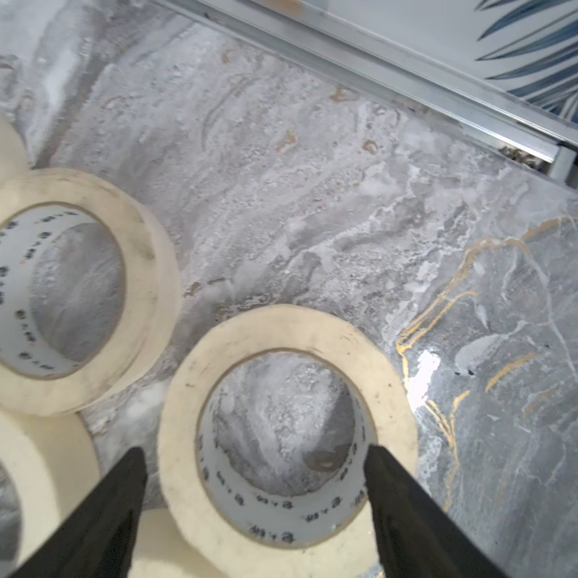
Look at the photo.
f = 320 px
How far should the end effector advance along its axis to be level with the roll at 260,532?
2.3 centimetres.

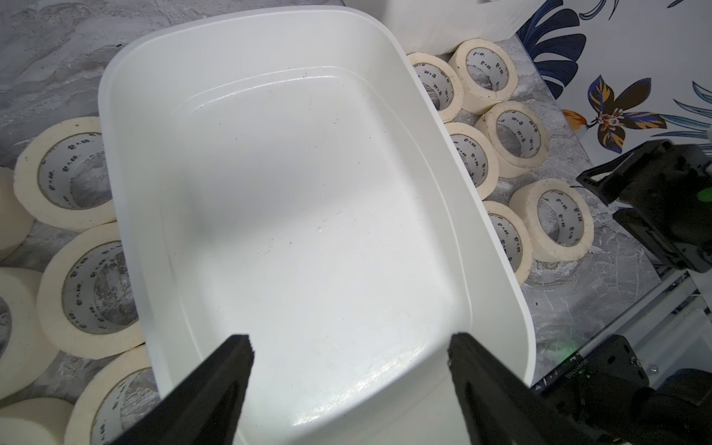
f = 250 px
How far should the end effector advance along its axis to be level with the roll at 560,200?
28.5 centimetres.

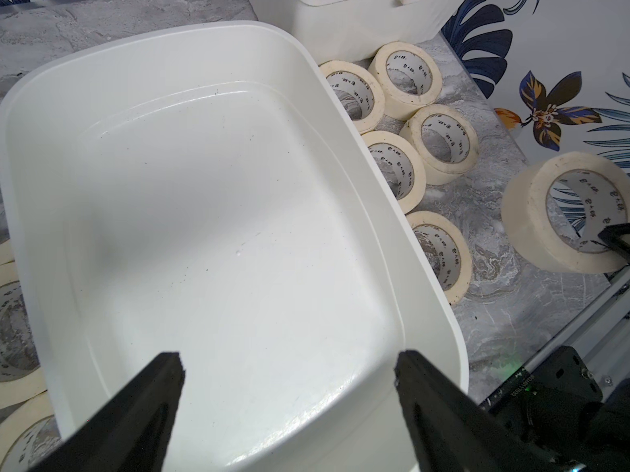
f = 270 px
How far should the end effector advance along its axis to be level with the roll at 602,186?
20.1 centimetres.

